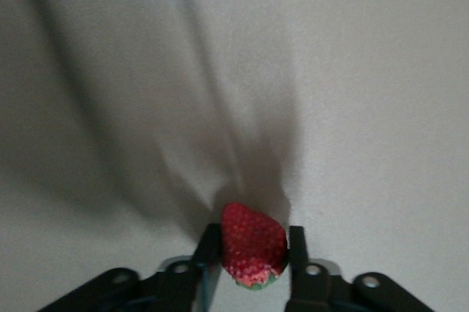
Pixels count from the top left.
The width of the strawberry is 1.1in.
